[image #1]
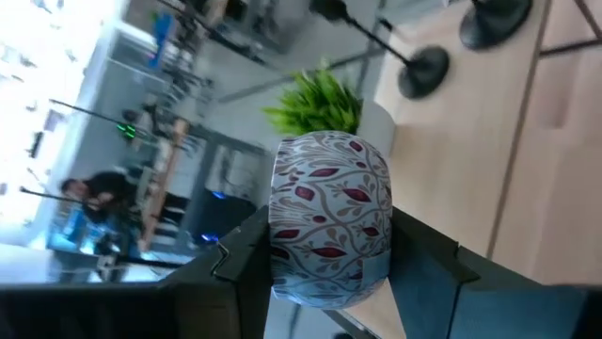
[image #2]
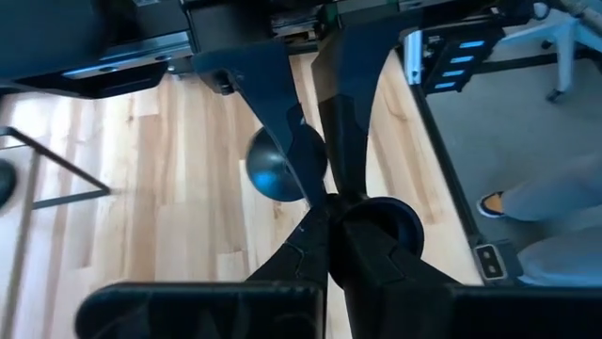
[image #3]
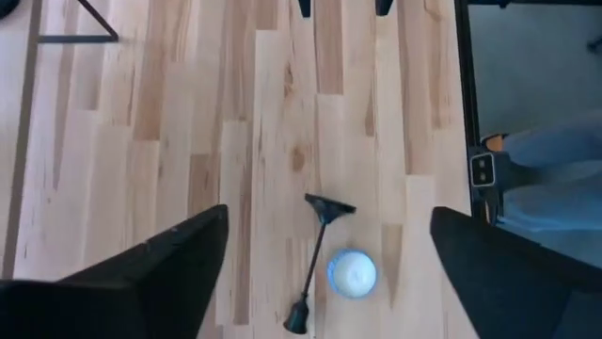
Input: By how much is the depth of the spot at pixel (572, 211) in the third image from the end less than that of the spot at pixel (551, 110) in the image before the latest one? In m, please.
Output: 1.31 m
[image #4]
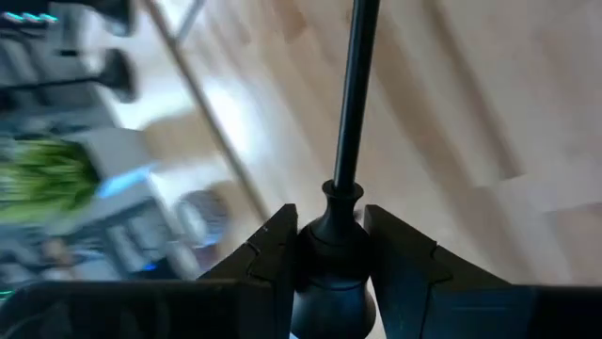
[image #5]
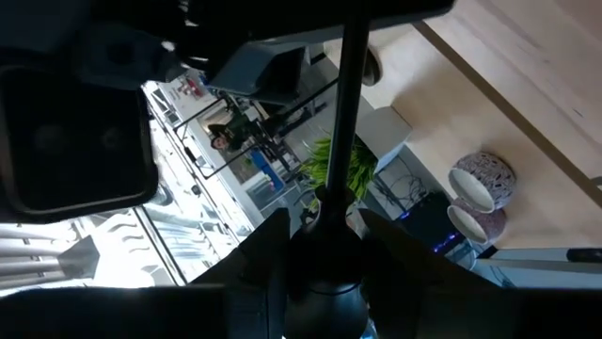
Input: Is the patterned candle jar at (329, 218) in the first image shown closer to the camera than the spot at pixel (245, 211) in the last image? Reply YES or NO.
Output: YES
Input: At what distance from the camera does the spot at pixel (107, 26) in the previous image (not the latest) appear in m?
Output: Approx. 0.37 m
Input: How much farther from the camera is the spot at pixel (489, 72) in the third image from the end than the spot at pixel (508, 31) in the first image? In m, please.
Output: 1.19 m
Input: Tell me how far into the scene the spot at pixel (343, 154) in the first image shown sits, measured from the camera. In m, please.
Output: Approx. 0.10 m
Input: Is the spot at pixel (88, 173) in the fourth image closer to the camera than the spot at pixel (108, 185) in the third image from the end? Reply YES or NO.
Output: YES
